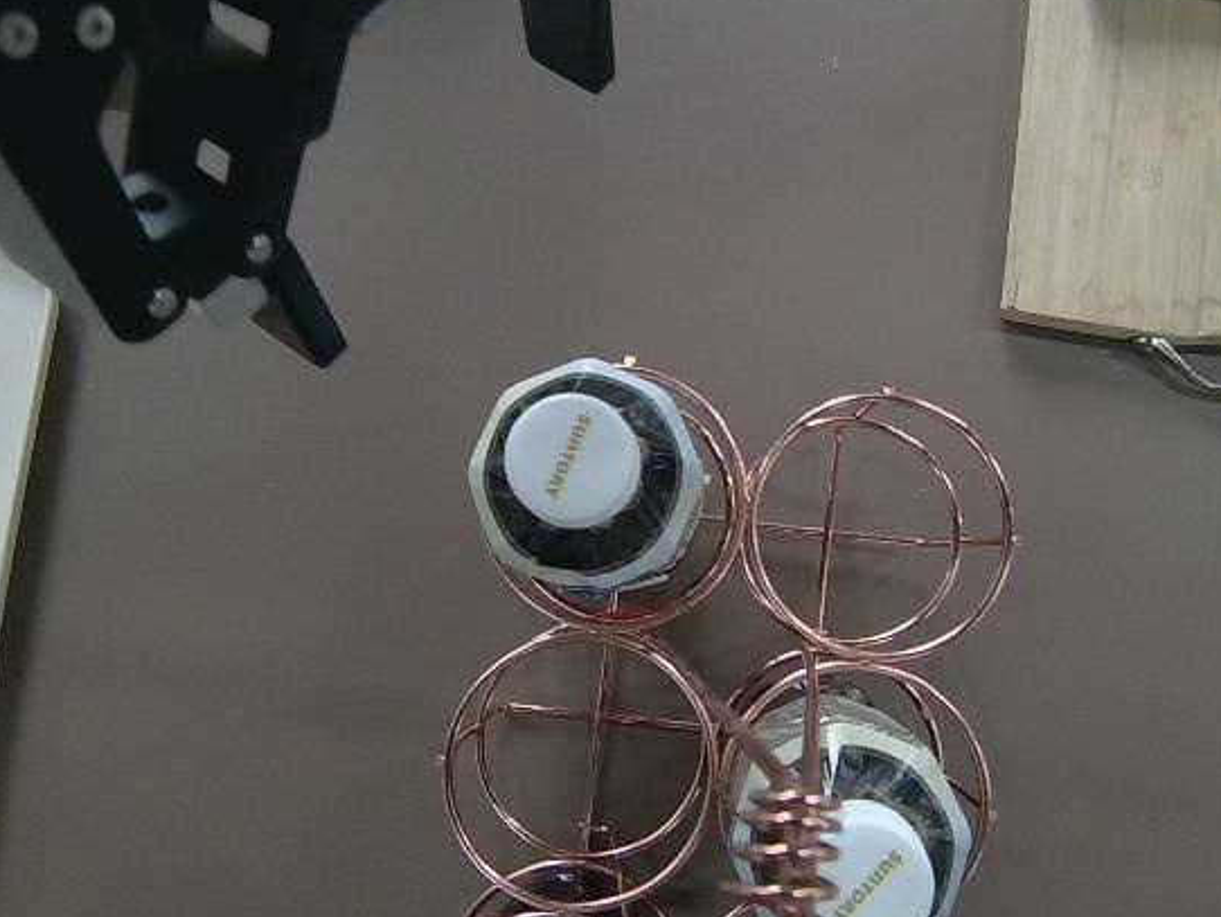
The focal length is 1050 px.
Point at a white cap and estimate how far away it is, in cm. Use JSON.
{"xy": [573, 453], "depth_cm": 26.2}
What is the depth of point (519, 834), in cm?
43.4
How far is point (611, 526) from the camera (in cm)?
27.2
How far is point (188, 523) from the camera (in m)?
0.45
